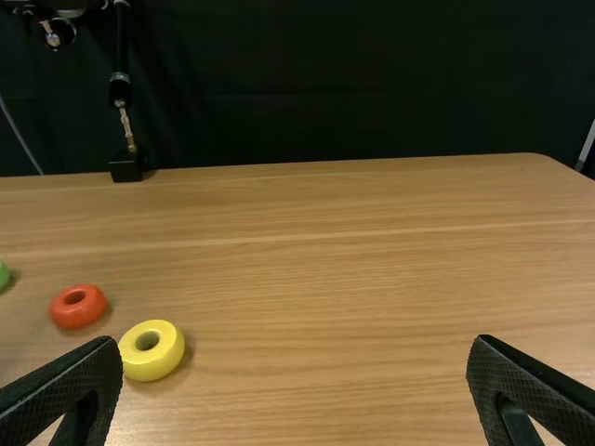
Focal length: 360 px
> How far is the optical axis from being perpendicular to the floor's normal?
around 31°
